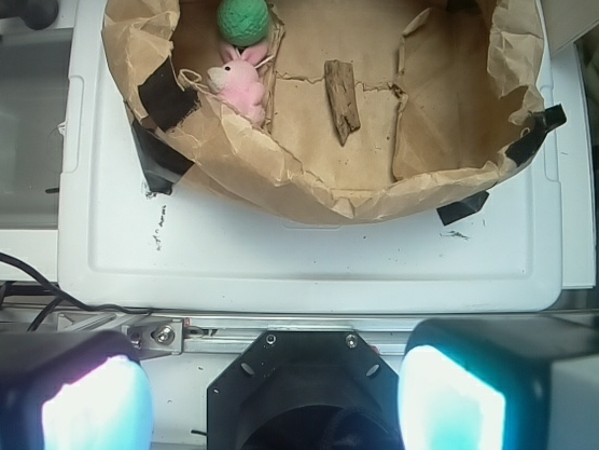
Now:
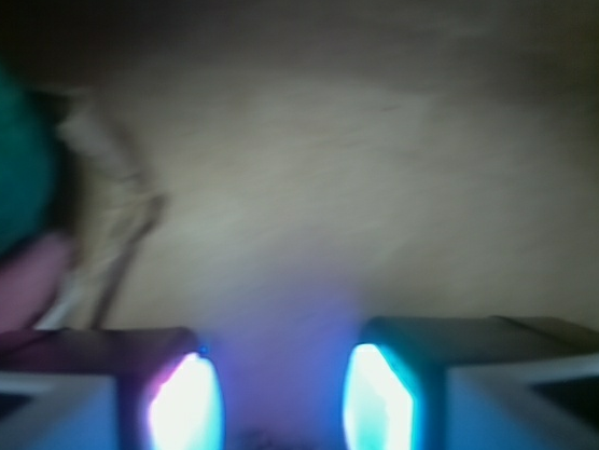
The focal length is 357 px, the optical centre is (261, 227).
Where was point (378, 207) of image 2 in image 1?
[328, 25]
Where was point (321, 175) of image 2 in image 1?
[315, 21]
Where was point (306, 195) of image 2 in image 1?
[313, 25]
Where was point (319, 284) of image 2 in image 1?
[319, 42]
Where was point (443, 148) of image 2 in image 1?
[339, 11]
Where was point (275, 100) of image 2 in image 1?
[301, 7]
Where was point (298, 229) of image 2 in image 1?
[313, 32]
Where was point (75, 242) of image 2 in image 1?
[267, 41]
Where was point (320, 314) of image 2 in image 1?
[321, 48]
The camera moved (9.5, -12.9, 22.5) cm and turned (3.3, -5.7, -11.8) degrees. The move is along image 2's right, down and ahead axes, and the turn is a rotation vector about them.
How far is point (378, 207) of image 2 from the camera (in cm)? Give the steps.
Match in image 1: (328, 25)
Lens distortion: small
With the camera's turn undone = (328, 25) rotated by (-3.3, 5.7, 11.8) degrees = (401, 67)
Shift in y = 67 - 207 = -140 px
Pixels from centre = 67 - 227 = -160 px
Depth = (focal length * move down - pixels from centre * move ahead) / shift = (357 * (-12.9) - (-160) * 22.5) / (-140) = (-4605.3 - (-3600)) / (-140) = -1005.3 / (-140) = 7.2 cm
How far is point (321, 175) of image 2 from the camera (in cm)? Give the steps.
Match in image 1: (315, 21)
Lens distortion: too large to triangulate
Estimated depth: about 6.4 cm
